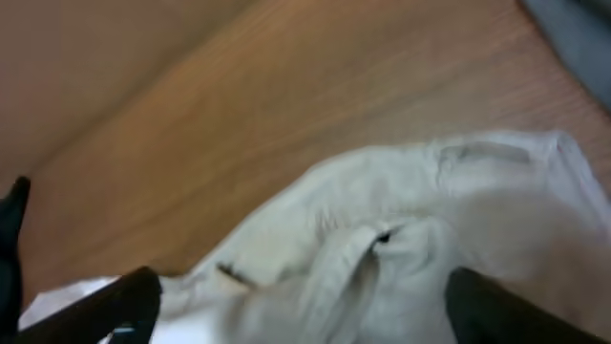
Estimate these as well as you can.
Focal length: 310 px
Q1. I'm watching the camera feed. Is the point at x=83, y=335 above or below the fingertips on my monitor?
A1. below

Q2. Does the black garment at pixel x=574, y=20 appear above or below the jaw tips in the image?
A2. above

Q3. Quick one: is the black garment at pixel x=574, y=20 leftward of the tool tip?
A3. no

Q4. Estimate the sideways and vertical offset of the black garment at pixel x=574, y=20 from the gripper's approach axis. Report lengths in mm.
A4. right by 133 millimeters, then up by 76 millimeters

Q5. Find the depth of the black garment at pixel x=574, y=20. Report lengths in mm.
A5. ~152 millimeters

